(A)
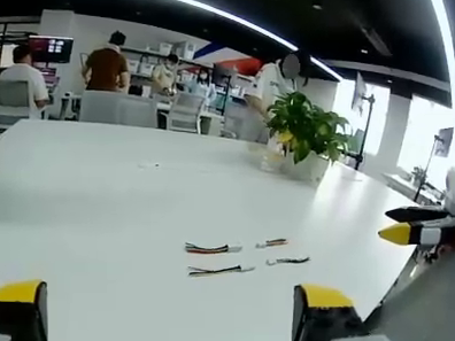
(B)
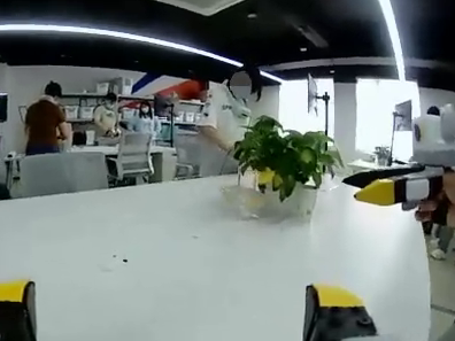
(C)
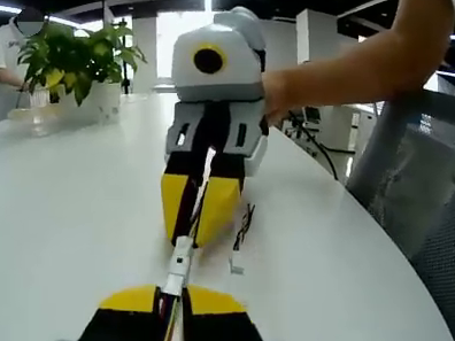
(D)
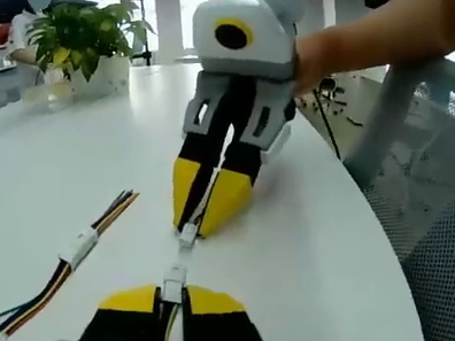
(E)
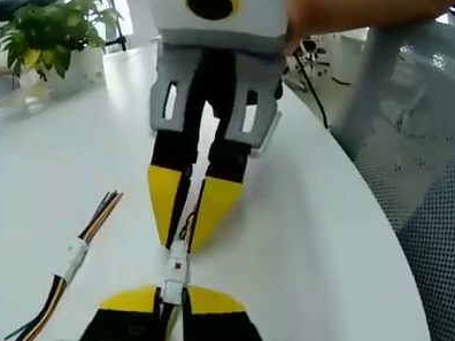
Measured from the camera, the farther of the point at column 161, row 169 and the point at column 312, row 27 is the point at column 312, row 27.
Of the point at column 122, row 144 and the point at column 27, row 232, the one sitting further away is the point at column 122, row 144.
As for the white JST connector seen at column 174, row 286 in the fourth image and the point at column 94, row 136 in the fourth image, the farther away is the point at column 94, row 136 in the fourth image.
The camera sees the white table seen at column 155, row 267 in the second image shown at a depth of 17.6 inches.
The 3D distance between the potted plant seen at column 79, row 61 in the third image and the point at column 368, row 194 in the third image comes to 27.1 inches.
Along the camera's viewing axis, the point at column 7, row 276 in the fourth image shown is 4.1 inches out.
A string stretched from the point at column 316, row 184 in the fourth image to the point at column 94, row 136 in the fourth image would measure 12.8 inches.
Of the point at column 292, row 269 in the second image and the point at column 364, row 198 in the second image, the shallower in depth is the point at column 364, row 198 in the second image.
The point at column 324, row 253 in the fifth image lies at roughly 5.7 inches from the camera.
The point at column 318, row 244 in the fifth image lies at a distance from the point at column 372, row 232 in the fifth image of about 1.9 inches.
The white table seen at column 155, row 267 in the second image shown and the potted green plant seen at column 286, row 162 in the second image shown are 20.1 inches apart.
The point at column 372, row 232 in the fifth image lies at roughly 6.1 inches from the camera.
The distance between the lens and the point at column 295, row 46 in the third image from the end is 209.6 inches.
